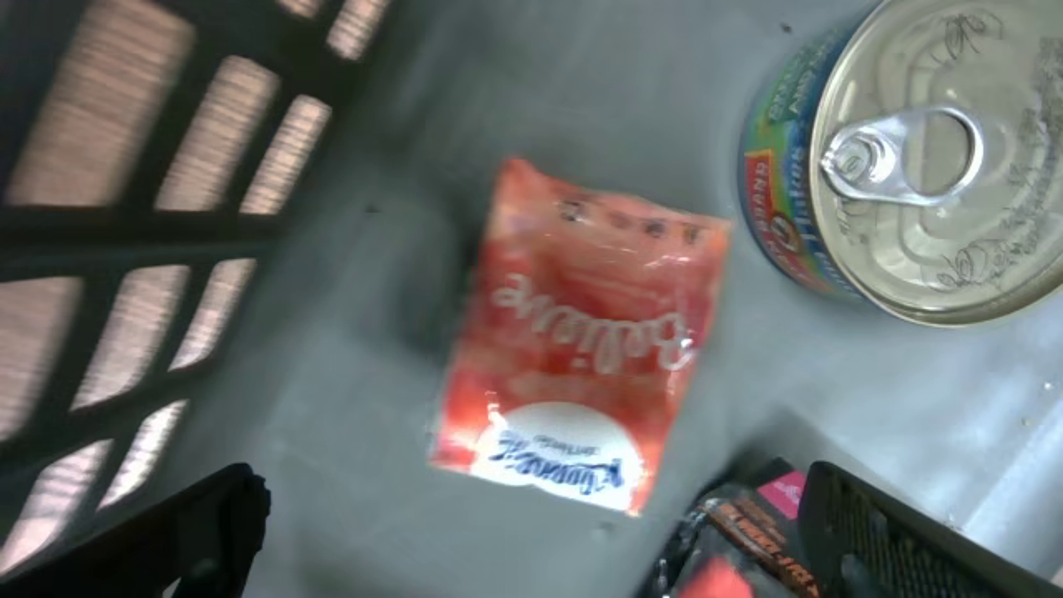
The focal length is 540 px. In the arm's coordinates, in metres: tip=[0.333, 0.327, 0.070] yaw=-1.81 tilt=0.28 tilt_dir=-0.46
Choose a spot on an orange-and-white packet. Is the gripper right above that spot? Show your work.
Orange-and-white packet: pixel (592, 308)
Where the gripper would land: (521, 442)
Error right in the image ≈ 0.014 m
Error up in the image ≈ 0.029 m
Image right, in the arm's axes = (cos(yaw), sin(yaw)) = (cos(-1.81), sin(-1.81)) = (-0.237, -0.972)
Image up, in the arm's axes = (-sin(yaw), cos(yaw)) = (0.972, -0.237)
Move = error right × image right + error up × image up = 0.014 × (-0.237, -0.972) + 0.029 × (0.972, -0.237) = (0.025, -0.020) m
Goal = tip + move = (0.333, 0.327) + (0.025, -0.020) = (0.358, 0.307) m
Length of the move = √(0.025² + (-0.020)²) = 0.032 m
Lined up (within 0.02 m)? 0.032 ≥ 0.02, so no
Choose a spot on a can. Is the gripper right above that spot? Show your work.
Can: pixel (899, 165)
Where the gripper would land: (521, 442)
Error right in the image ≈ 0.080 m
Error up in the image ≈ 0.059 m
Image right, in the arm's axes = (cos(yaw), sin(yaw)) = (cos(-1.81), sin(-1.81)) = (-0.237, -0.972)
Image up, in the arm's axes = (-sin(yaw), cos(yaw)) = (0.972, -0.237)
Move = error right × image right + error up × image up = 0.080 × (-0.237, -0.972) + 0.059 × (0.972, -0.237) = (0.038, -0.092) m
Goal = tip + move = (0.333, 0.327) + (0.038, -0.092) = (0.371, 0.235) m
Length of the move = √(0.038² + (-0.092)²) = 0.100 m
Lined up (within 0.02 m)? 0.100 ≥ 0.02, so no
